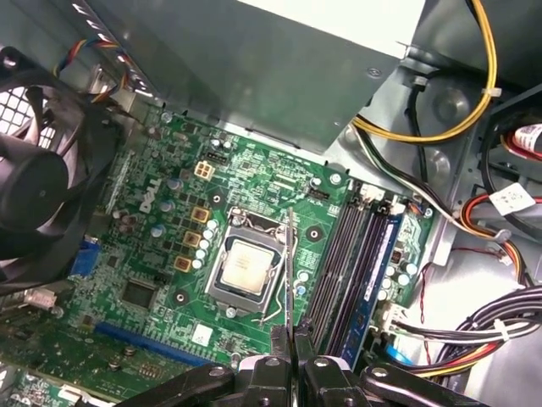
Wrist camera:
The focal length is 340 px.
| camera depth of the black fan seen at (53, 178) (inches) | 5.9 |
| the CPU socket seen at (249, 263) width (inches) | 1.8 |
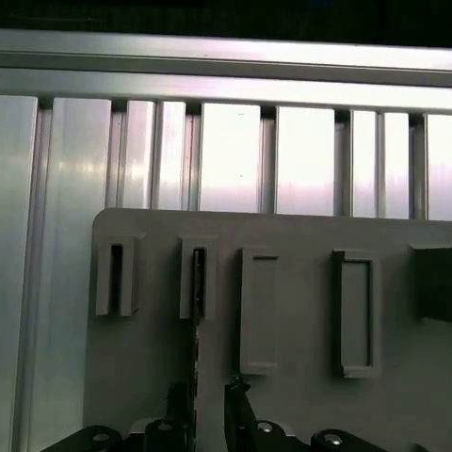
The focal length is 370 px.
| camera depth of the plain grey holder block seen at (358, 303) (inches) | 6.9 |
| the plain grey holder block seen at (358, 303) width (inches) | 0.8 |
